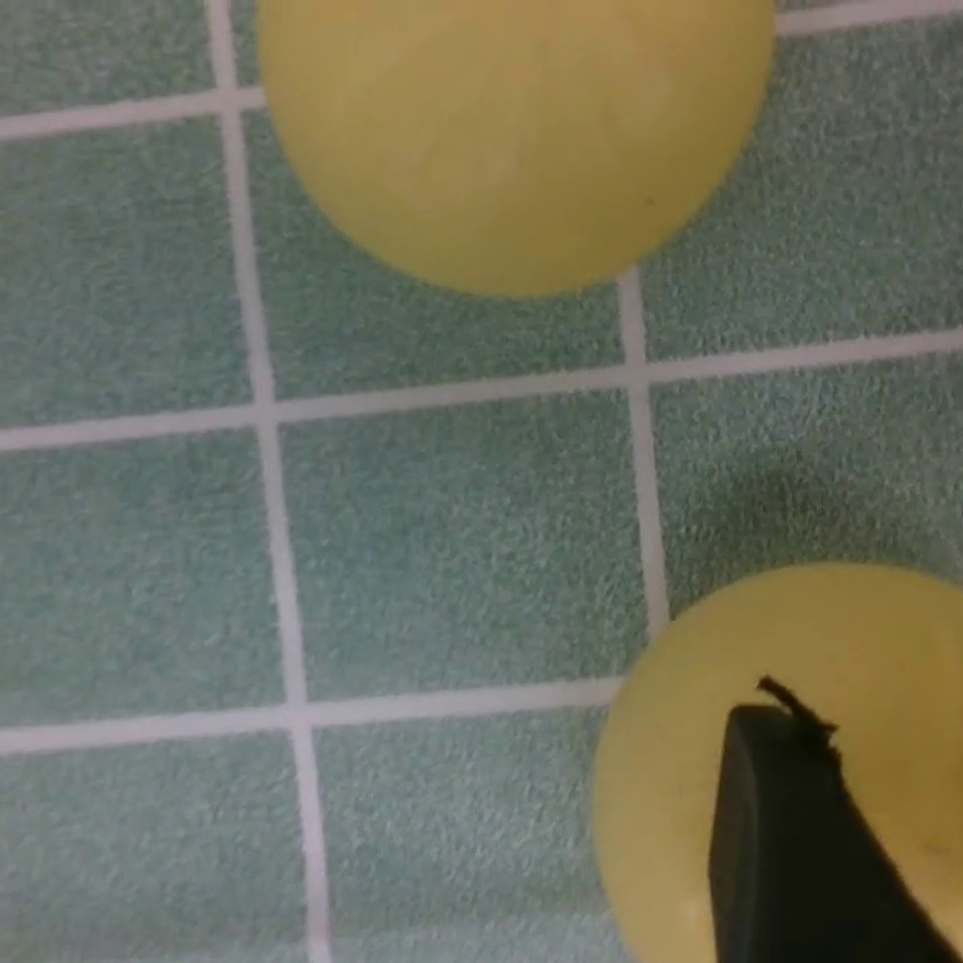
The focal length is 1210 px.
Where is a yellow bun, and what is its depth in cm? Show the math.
Location: (514, 131)
Edges: (284, 147), (741, 147)
Apparent size = 741 - 284 = 457 px
True size ≈ 4.8 cm
Distance from the camera = focal length · true size / apparent size = 1210 · 4.8 / 457 = 12.7 cm
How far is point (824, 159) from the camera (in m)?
0.14
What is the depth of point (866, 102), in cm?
14.3
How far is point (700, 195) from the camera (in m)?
0.13
